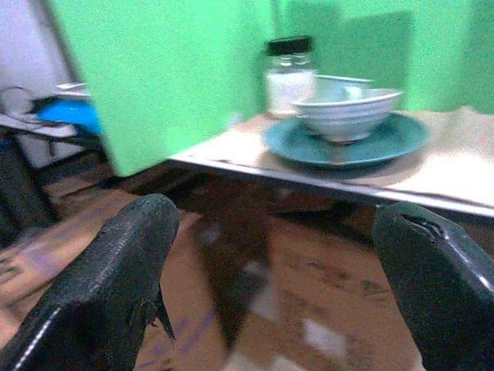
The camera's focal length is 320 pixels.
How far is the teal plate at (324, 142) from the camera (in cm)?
42.5
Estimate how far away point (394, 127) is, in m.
0.47
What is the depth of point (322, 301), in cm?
68.7
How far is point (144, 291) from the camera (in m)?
0.07
